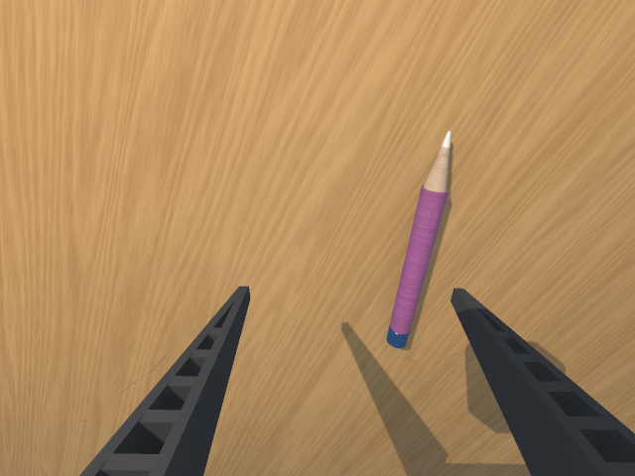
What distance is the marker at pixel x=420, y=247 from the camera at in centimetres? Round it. 15 cm
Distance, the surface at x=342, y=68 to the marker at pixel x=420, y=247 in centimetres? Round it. 9 cm
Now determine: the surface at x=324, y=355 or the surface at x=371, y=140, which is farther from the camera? The surface at x=324, y=355
